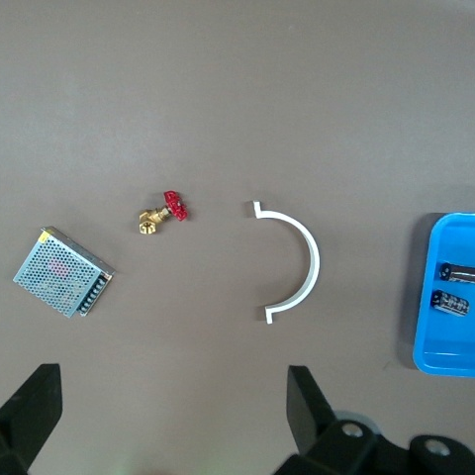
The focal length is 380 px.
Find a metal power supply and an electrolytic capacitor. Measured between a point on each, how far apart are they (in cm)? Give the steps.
Metal power supply: at (59, 272), depth: about 60.9 cm
Electrolytic capacitor: at (446, 302), depth: about 59.6 cm
Difference in the image plane: about 61.1 cm
Depth difference = 60.9 - 59.6 = 1.3 cm
Straight-line distance = sqrt(difference in the image plane^2 + depth difference^2) = sqrt(61.1^2 + 1.3^2) = 61.1 cm
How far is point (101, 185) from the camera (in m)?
0.62
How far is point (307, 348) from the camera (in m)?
0.65
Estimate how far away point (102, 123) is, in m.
0.60
